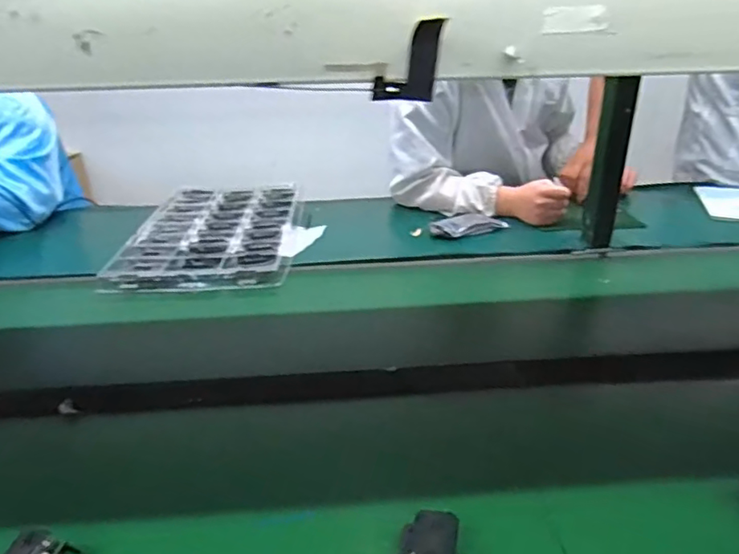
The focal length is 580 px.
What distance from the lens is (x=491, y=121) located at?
51.00 inches

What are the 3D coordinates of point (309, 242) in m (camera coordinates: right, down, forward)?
(-0.115, -0.068, 1.123)

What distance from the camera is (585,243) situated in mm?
1052

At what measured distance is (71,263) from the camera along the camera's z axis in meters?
1.232

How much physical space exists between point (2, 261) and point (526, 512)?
1.099m

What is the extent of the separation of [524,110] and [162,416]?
40.26 inches

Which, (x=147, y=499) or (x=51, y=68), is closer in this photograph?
(x=51, y=68)

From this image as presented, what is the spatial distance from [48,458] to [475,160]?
1.002 metres

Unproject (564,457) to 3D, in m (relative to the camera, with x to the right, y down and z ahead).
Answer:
(0.253, 0.234, 0.747)

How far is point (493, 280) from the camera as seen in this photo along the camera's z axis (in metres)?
1.033

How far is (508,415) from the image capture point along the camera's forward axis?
2.410ft

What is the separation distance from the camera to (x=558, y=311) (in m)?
1.203

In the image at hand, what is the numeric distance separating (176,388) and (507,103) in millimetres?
956

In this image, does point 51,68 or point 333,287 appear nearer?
point 51,68

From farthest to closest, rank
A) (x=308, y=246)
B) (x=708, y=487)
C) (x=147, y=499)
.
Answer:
(x=308, y=246)
(x=147, y=499)
(x=708, y=487)

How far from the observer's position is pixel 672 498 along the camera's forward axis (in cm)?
57.3

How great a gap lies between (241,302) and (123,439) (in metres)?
0.302

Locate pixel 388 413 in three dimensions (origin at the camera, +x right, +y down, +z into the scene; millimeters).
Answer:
(24, 171, 724)

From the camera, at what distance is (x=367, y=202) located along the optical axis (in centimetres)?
135.5

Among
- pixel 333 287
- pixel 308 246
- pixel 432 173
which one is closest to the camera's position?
pixel 333 287

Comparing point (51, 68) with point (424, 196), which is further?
point (424, 196)

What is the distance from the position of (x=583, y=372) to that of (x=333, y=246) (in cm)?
52.6

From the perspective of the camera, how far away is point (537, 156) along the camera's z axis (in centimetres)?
139.8
